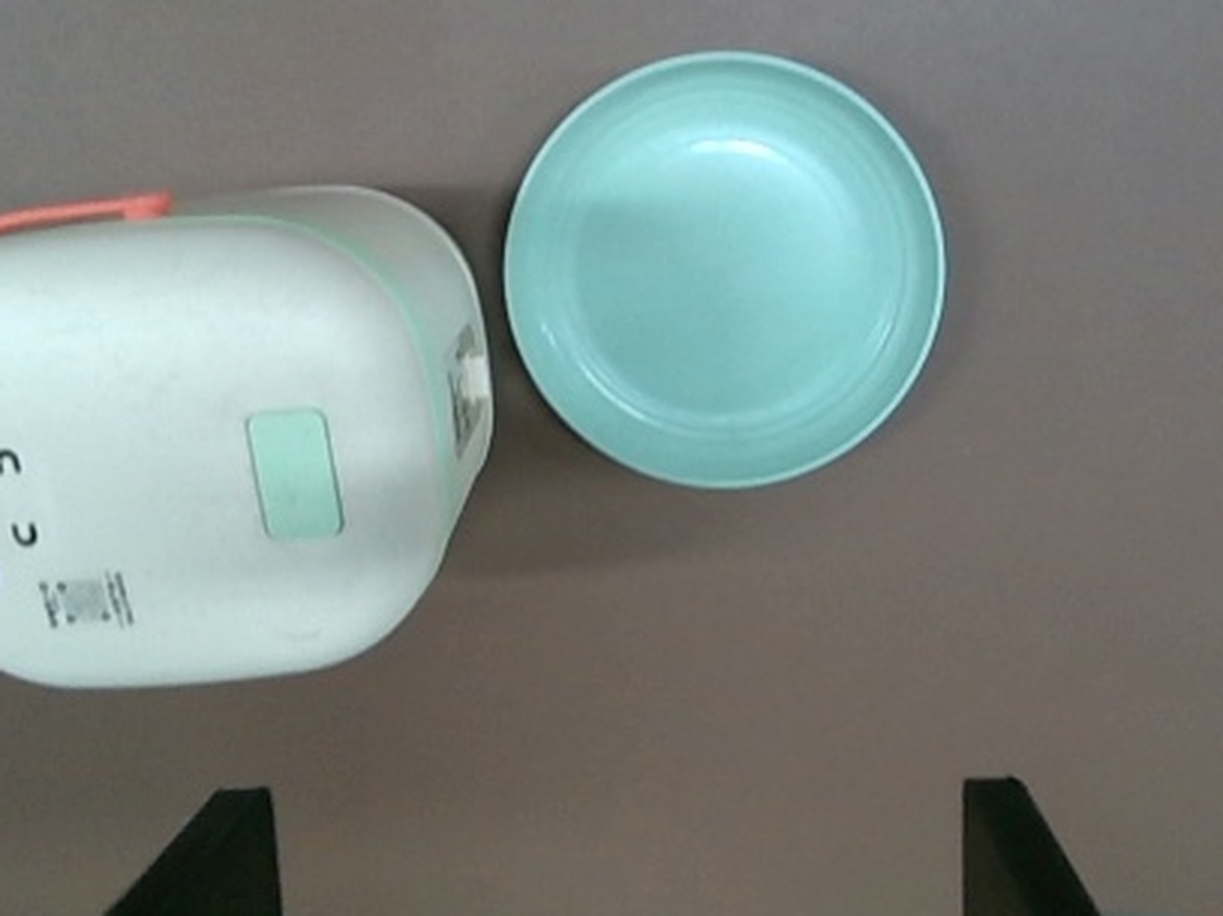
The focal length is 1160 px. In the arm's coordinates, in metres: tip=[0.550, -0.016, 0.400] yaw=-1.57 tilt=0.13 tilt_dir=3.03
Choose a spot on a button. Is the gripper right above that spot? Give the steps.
Button: at (295, 473)
Spot straight below the gripper: (698, 262)
Error right in the picture ≈ -0.128 m
Error up in the picture ≈ -0.036 m
Picture right, in the arm's axes = (cos(yaw), sin(yaw)) = (cos(-1.57), sin(-1.57)) = (0.001, -1.000)
Picture up, in the arm's axes = (-sin(yaw), cos(yaw)) = (1.000, 0.001)
Move = error right × picture right + error up × picture up = -0.128 × (0.001, -1.000) + (-0.036) × (1.000, 0.001) = (-0.036, 0.128) m
Target = tip + move = (0.550, -0.016) + (-0.036, 0.128) = (0.514, 0.112) m
Distance to move = √((-0.036)² + 0.128²) = 0.133 m
Lined up (within 0.02 m)? 0.133 ≥ 0.02, so no
